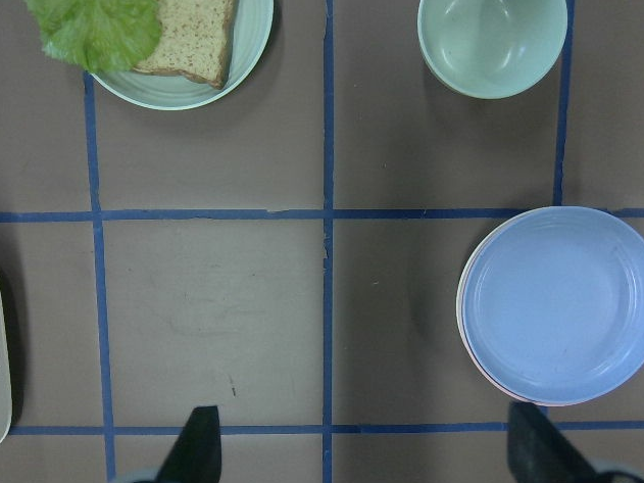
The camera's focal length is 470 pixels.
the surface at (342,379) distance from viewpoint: 52.0 centimeters
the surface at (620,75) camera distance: 48.6 centimeters
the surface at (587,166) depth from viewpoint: 49.7 centimeters
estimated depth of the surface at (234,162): 49.0 centimeters
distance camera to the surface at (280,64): 48.0 centimeters
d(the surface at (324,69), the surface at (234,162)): 13.1 centimeters
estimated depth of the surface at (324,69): 48.1 centimeters
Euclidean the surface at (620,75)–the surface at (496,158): 15.2 centimeters
